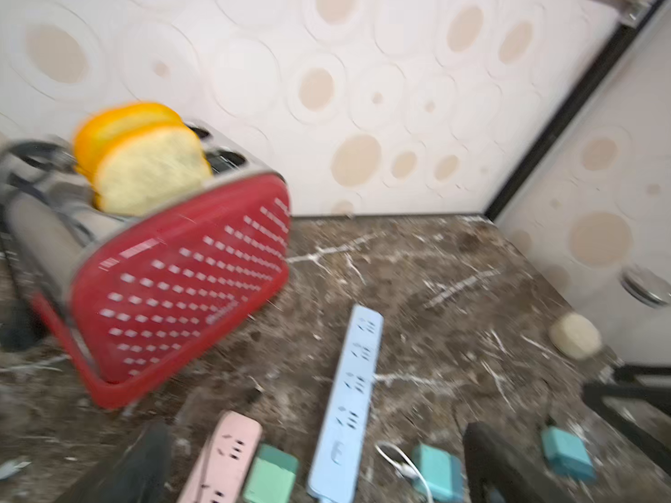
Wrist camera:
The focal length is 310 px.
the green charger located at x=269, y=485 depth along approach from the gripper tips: 0.107 m
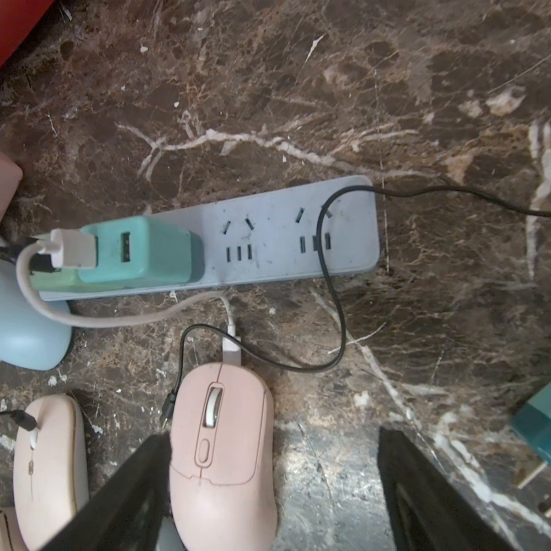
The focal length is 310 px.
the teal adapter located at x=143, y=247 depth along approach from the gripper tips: 0.059 m
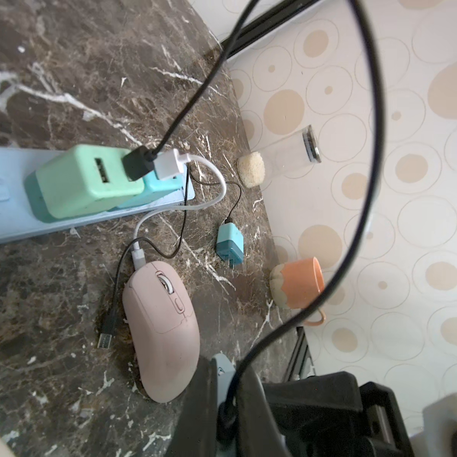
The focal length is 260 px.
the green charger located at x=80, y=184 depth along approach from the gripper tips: 0.054 m
